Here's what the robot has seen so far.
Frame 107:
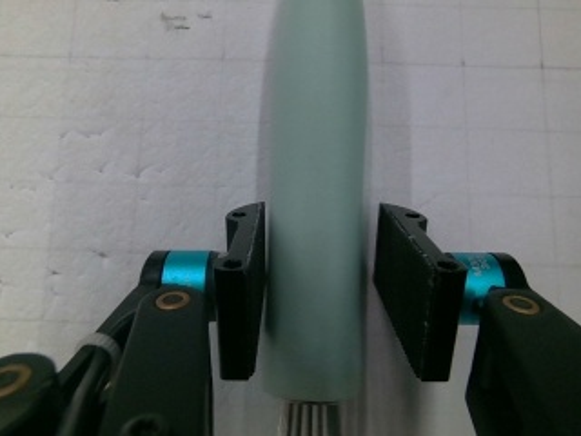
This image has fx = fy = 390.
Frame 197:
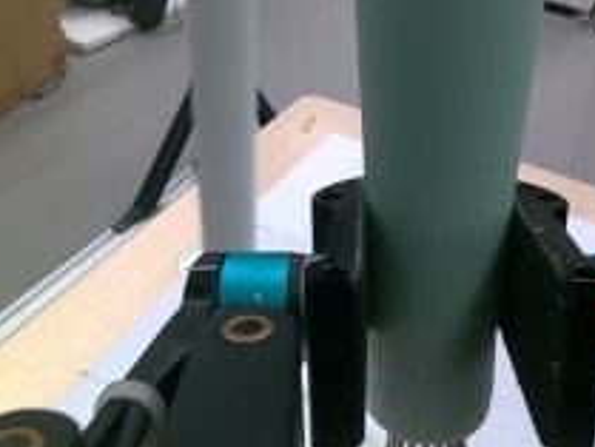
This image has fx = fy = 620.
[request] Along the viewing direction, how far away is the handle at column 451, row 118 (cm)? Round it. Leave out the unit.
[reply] 8
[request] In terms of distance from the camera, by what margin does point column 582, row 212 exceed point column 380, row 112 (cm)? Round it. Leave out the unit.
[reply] 59
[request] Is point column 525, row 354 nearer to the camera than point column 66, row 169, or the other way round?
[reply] point column 525, row 354
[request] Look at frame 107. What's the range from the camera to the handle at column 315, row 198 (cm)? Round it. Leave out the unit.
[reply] 8
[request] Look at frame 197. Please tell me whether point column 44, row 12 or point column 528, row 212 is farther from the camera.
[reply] point column 44, row 12
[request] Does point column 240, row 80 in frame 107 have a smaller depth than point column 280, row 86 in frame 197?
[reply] Yes
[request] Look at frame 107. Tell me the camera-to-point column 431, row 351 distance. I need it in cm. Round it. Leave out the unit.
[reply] 7
